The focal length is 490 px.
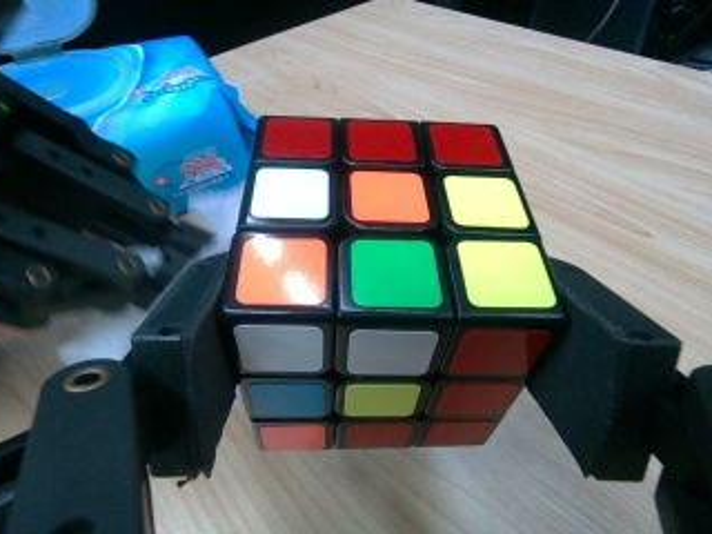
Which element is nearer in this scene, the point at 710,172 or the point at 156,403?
the point at 156,403

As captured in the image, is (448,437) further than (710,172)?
No

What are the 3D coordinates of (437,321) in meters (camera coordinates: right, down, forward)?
(0.012, 0.008, 0.070)

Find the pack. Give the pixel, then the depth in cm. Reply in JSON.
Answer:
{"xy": [154, 94], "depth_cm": 25.0}

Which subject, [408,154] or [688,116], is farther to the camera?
[688,116]

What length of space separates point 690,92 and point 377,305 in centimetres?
36.9

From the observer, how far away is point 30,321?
12.1 cm

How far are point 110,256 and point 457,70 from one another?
0.344 meters

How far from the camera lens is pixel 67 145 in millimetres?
147

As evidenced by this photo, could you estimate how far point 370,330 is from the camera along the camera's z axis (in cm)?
7.0

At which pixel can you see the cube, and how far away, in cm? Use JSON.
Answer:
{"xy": [383, 277], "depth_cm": 7.3}

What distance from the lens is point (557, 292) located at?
75 millimetres

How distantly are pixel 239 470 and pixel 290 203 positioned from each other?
12.6cm

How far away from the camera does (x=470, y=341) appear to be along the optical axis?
74 mm

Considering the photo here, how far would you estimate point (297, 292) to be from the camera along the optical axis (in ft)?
0.227

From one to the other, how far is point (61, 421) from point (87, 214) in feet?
0.376

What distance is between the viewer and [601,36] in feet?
4.222

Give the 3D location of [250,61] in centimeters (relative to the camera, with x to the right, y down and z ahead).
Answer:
(-10.0, -19.5, 45.1)

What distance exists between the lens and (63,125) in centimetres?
14.4
